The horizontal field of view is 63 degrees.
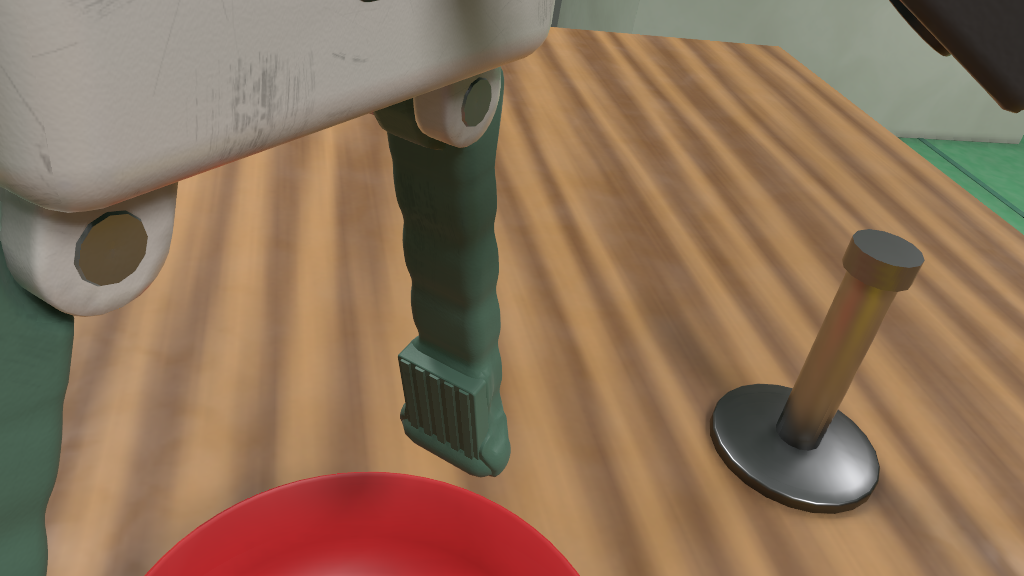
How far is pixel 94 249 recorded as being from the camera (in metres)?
0.095

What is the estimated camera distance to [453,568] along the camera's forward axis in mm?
325

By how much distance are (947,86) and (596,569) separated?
3383 millimetres

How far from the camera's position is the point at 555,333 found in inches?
19.69

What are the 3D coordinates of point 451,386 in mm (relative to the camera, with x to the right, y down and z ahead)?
(-16, 25, 215)

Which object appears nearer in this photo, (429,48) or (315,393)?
(429,48)

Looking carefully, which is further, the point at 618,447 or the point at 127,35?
the point at 618,447

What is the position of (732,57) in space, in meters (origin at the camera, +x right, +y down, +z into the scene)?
(0.265, -0.277, 1.003)

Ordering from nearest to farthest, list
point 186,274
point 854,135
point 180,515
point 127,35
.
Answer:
point 127,35 < point 180,515 < point 186,274 < point 854,135

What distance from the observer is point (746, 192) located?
2.300 feet

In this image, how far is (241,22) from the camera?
0.088 meters

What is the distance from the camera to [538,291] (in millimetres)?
534

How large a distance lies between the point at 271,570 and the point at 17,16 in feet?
0.905

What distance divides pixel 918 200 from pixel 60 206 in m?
0.777

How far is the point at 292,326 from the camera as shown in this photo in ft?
1.535

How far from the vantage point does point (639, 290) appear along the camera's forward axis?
0.553 meters

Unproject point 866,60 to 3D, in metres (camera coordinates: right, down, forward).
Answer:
(1.294, -0.831, 3.048)

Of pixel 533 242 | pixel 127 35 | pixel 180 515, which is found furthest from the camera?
pixel 533 242

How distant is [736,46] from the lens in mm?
1043

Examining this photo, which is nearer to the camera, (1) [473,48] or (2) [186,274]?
(1) [473,48]

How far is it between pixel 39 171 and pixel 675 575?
13.45 inches

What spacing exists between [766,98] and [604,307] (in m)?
0.481
